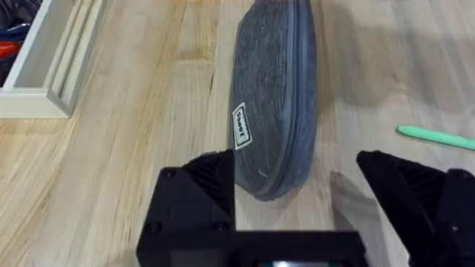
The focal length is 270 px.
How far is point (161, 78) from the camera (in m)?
0.309
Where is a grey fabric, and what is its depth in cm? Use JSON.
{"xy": [274, 75], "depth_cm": 20.0}
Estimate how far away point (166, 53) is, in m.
0.325
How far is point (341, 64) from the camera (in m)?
0.319
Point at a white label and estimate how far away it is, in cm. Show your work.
Position in the image: (243, 138)
Opposite edges: (238, 106), (244, 146)
Size in pixels = √((244 - 238)² + (146 - 106)²) = 40 px
Actual size ≈ 3.7 cm
Distance from the camera = focal length · actual size / size in pixels = 270 · 3.7 / 40 = 25.0 cm
